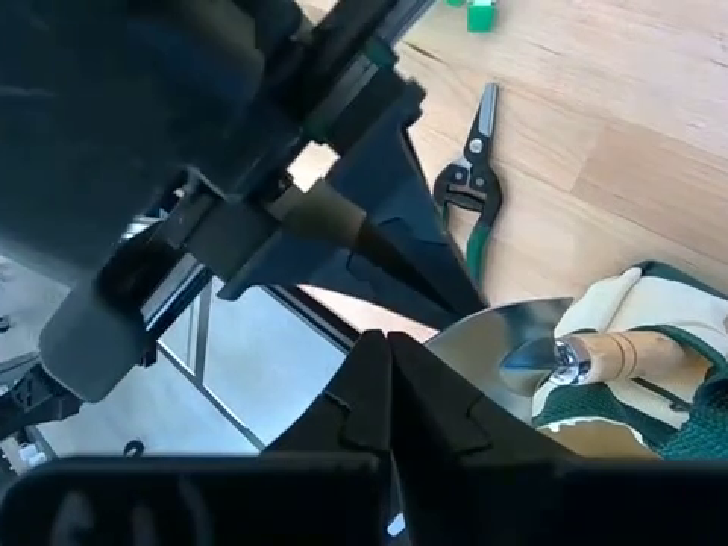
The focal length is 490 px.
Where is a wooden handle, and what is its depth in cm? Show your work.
Position in the image: (627, 354)
Endpoints: (625, 333), (627, 379)
Apparent size = sqrt((627 - 625)^2 + (379 - 333)^2) = 46 px
Real size: about 1.6 cm
Distance = focal length * real size / apparent size = 490 * 1.6 / 46 = 17.0 cm
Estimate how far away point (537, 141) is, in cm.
28.7
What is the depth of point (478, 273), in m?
0.334
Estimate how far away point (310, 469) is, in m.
0.035
